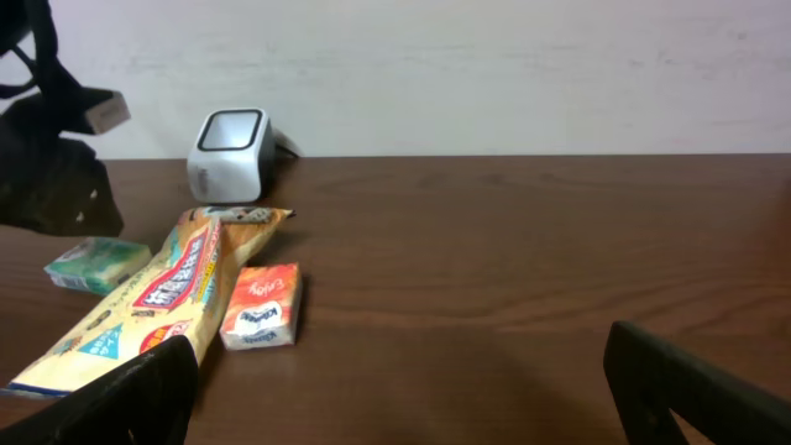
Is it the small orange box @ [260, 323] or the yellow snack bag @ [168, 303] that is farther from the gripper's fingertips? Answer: yellow snack bag
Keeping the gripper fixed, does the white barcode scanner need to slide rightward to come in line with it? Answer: Yes.
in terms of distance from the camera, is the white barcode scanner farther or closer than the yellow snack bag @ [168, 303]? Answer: farther
